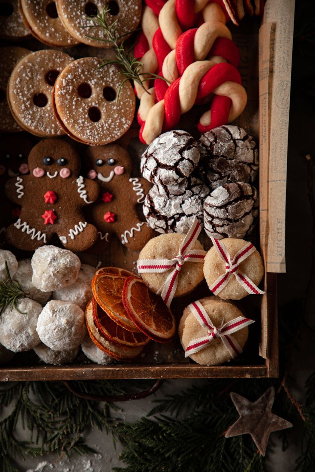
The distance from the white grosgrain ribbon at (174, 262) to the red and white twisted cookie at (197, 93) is 5 in.
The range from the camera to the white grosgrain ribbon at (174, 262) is 16 in.
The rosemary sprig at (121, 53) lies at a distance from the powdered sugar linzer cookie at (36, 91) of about 3 in.
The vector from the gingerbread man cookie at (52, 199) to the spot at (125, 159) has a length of 3 in.
